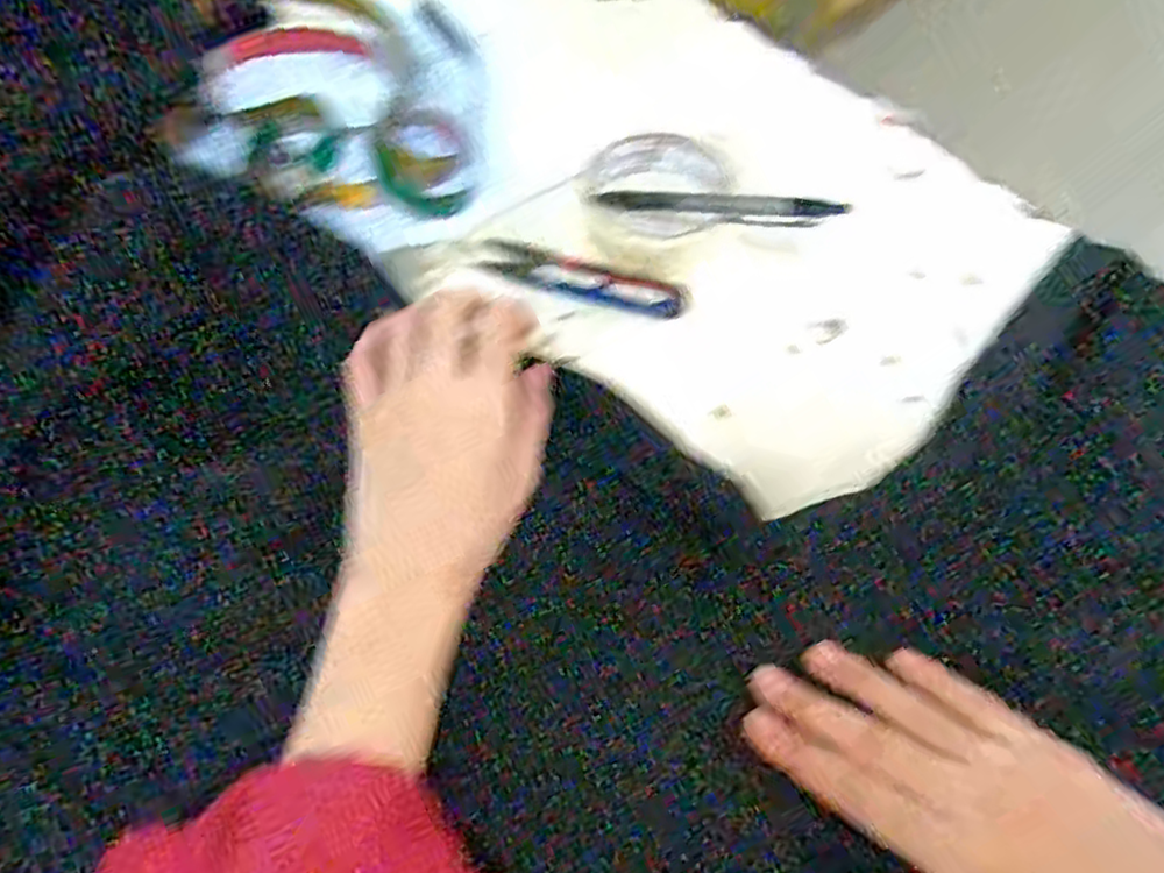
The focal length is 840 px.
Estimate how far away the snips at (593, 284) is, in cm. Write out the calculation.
Endpoints: (482, 259), (683, 311)
True size ≈ 11.0 cm
Size in pixels = √((683 − 482)² + (311 − 259)²) = 208 px
Depth = focal length × true size ÷ size in pixels = 840 × 11.0 ÷ 208 = 44.4 cm
